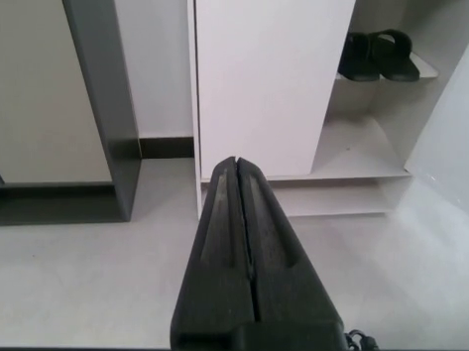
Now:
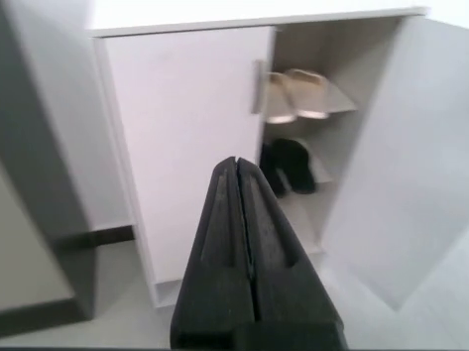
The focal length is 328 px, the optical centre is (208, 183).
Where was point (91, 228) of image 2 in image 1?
[140, 134]
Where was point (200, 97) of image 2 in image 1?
out of view
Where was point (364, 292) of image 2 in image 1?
[456, 235]
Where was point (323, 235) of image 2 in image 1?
[413, 148]
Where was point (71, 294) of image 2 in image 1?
[111, 179]
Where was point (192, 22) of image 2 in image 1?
out of view
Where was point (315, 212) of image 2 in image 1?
[403, 126]
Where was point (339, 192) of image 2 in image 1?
[447, 78]
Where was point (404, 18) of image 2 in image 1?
out of view
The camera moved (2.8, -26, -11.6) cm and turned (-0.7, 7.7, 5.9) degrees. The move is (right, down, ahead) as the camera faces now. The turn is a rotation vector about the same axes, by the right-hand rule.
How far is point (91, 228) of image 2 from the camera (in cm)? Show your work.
Same point in image 1: (140, 134)
Lens distortion: small
Corrected for the turn = (140, 134) rotated by (0.7, -7.7, -5.9) degrees = (87, 138)
Parallax in y = 138 - 228 = -90 px
Pixels from centre = 138 - 183 = -45 px
Depth = (focal length · move down - pixels from centre · move ahead) / parallax = (328 · (-26) - (-45) · (-11.6)) / (-90) = (-8528 - 522) / (-90) = -9050 / (-90) = 100.6 cm
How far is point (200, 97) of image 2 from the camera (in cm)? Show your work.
Same point in image 1: out of view, so can't triangulate
Depth by eye ≈ 50.3 cm
